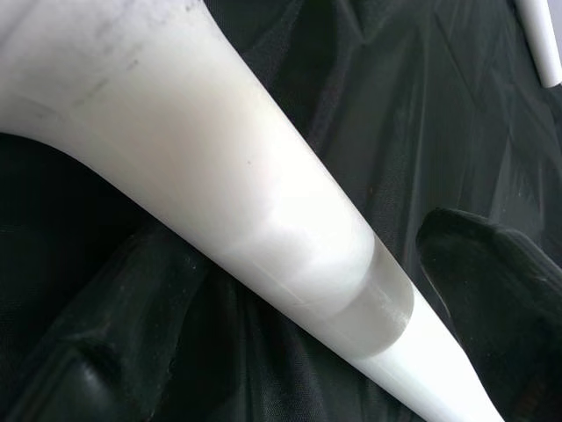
Q: What's the camera's distance to the white leg at pixel (263, 221)? Use meters. A rough figure will do. Just the number.
A: 0.07
Q: What's the camera's distance to the spot at (46, 134)? Use meters. A rough figure will do. Just the number.
A: 0.06
Q: What's the camera's distance to the spot at (361, 389)? Use meters. A rough figure will do. Just the number.
A: 0.13
Q: What's the camera's distance to the spot at (96, 150)? Use meters. A rough figure will do. Just the number.
A: 0.06
